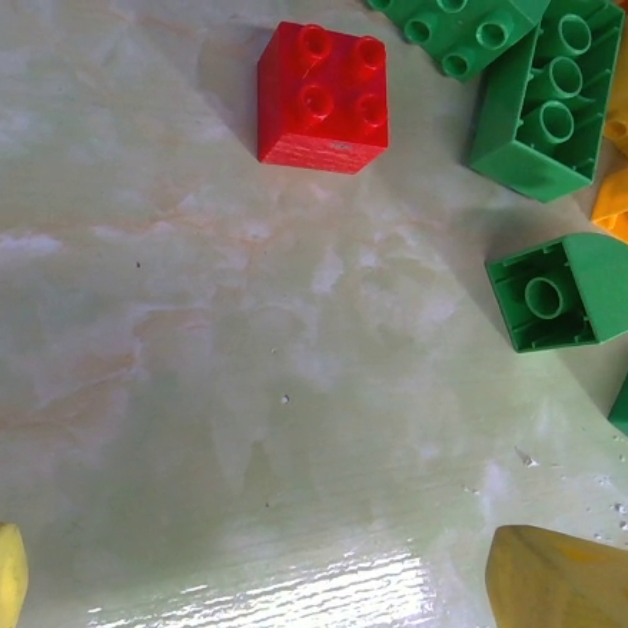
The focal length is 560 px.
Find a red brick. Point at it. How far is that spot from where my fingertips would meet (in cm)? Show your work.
Where the fingertips would meet: at (255, 518), depth ≈ 9.5 cm
Red brick: at (319, 95), depth ≈ 14.4 cm
Forward = object depth - fingertip depth = 14.4 - 9.5 = 4.9 cm
Right of the fingertips ≈ 1.7 cm
Down from the fingertips ≈ -9.4 cm
Distance = sqrt(forward^2 + right^2 + down^2) = sqrt(4.9^2 + 1.7^2 + (-9.4)^2) = 10.7 cm
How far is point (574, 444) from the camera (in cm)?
18.6
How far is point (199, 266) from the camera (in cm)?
15.4
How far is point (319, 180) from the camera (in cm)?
16.7
